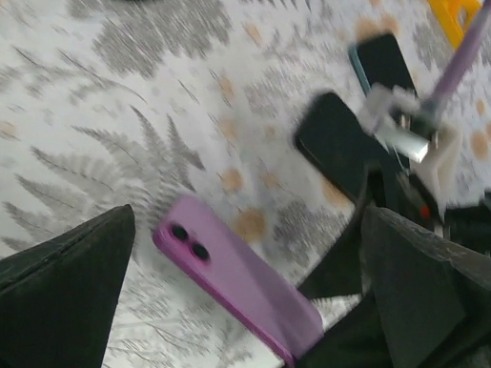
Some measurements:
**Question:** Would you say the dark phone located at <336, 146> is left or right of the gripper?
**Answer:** It's right for the dark phone located at <336, 146>.

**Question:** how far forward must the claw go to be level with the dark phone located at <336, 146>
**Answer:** Around 180 millimeters forward.

